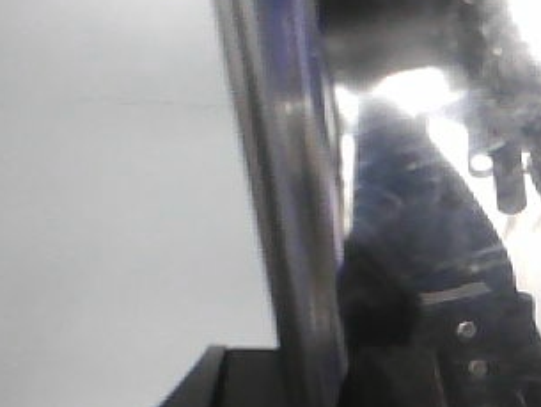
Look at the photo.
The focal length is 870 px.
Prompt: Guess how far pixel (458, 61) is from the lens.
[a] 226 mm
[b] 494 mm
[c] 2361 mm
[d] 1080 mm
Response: a

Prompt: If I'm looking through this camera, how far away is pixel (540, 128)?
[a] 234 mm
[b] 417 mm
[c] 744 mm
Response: a

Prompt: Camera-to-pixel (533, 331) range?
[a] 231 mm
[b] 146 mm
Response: a

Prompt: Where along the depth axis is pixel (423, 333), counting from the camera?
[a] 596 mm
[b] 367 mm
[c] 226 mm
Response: c

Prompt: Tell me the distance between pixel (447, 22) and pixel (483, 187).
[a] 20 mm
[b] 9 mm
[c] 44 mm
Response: c

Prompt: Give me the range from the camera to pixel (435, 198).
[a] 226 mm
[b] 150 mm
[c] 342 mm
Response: a

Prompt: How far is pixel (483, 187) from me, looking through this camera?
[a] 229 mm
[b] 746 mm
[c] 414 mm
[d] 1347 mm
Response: a

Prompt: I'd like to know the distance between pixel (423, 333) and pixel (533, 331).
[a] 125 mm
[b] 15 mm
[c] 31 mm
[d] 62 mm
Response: c

